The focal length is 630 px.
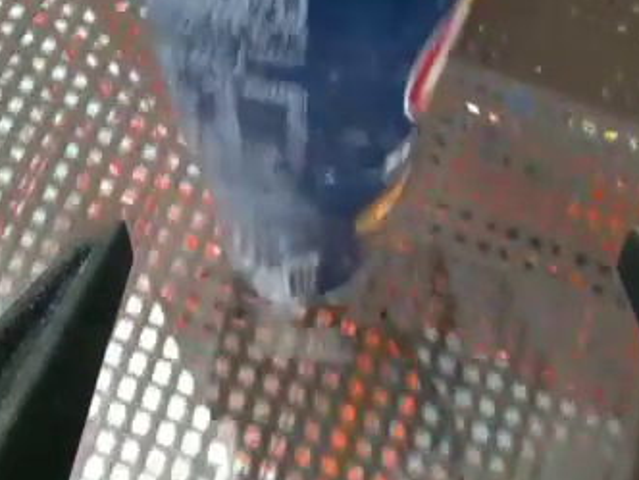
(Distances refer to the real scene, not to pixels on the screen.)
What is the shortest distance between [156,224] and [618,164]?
20.9 cm

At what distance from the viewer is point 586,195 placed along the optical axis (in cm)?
28.6

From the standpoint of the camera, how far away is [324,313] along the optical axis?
0.868 feet

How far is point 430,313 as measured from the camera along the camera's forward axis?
0.268 meters

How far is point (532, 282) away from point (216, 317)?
0.137 metres

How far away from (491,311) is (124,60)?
0.643 feet

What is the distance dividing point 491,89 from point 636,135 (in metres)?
0.070

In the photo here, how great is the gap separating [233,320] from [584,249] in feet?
0.516

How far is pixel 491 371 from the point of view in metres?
0.266

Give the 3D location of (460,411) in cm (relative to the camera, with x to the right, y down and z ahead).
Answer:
(6.0, 7.2, 26.1)

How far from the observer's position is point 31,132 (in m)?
0.276

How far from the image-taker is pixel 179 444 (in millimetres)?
247

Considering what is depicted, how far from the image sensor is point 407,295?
0.269m

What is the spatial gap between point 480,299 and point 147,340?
141 mm

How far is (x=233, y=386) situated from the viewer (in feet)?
0.834

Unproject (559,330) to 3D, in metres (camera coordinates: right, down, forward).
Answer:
(0.103, 0.039, 0.269)

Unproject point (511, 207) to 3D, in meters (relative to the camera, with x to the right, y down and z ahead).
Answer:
(0.085, -0.014, 0.282)

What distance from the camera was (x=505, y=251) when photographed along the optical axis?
0.909 ft
